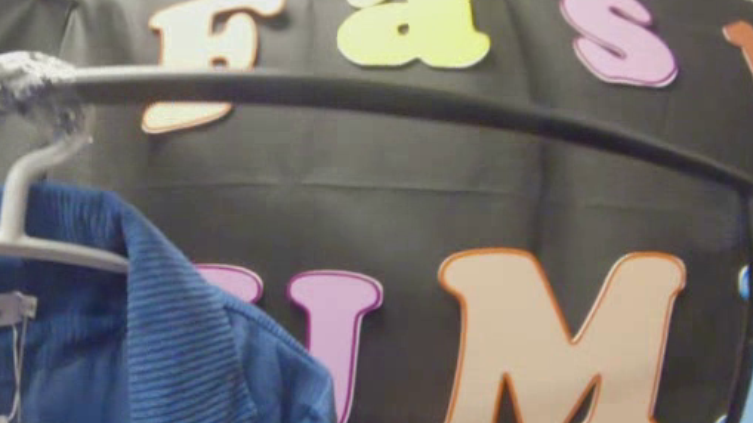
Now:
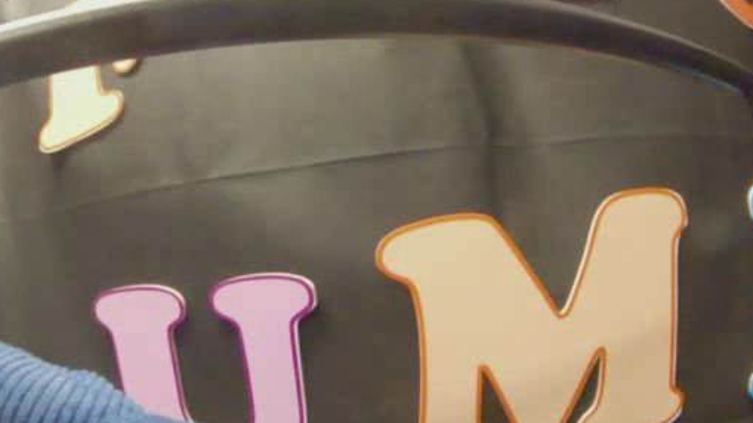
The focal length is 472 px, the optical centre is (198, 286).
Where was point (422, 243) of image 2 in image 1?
[476, 267]
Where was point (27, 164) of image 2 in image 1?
[125, 139]
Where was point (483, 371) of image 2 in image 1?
[504, 379]
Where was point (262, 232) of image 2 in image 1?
[342, 237]
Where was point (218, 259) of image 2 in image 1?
[299, 253]
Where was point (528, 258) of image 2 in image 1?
[556, 293]
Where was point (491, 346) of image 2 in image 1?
[515, 359]
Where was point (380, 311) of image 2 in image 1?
[430, 317]
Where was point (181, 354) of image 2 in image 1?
hidden
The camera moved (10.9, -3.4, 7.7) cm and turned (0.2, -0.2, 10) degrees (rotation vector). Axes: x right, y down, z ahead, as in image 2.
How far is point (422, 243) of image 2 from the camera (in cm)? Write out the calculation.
Same point in image 1: (476, 267)
Lens distortion: too large to triangulate
Depth by eye ≈ 42.6 cm
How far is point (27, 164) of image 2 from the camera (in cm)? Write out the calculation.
Same point in image 1: (125, 139)
Lens distortion: too large to triangulate
Depth by eye ≈ 73.0 cm
